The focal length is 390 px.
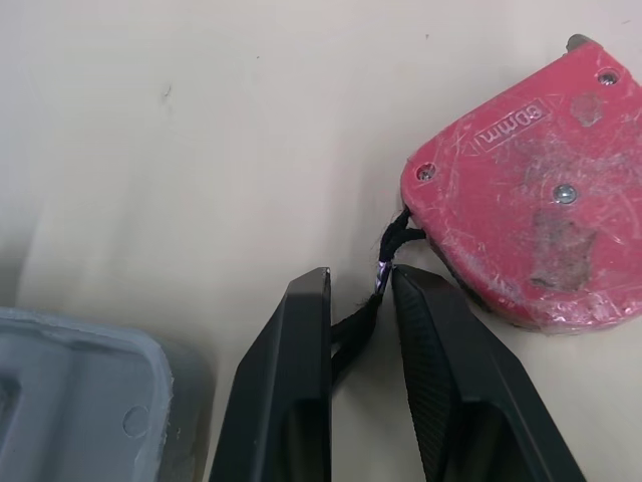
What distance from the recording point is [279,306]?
0.077 metres

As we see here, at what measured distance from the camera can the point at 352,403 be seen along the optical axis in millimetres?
94

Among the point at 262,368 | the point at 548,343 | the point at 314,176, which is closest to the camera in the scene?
the point at 262,368

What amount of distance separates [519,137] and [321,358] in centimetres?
6.9

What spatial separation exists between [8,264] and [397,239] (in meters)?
0.136

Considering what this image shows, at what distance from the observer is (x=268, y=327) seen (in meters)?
0.073

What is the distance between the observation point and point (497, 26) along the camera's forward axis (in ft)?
0.394

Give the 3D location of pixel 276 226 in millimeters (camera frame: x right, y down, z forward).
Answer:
(-14, -4, 116)

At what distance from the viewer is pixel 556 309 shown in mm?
79

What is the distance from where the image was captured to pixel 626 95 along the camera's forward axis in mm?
89

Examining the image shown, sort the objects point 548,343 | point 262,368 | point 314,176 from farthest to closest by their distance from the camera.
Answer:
point 314,176
point 548,343
point 262,368

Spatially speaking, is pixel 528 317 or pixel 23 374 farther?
pixel 23 374

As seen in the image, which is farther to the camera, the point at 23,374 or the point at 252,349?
the point at 23,374

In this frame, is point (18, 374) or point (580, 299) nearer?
point (580, 299)

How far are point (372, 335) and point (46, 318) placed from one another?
8.7cm

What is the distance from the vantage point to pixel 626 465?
8.2 centimetres

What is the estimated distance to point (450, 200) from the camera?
0.091 metres

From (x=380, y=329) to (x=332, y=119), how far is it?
0.218ft

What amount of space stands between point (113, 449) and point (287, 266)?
6.9cm

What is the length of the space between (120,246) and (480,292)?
0.109 m

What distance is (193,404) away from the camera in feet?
0.314

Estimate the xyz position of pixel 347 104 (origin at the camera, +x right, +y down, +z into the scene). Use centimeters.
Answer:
(0.8, -4.3, 12.4)

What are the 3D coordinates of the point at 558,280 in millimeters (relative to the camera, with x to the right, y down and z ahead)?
(48, 8, 81)
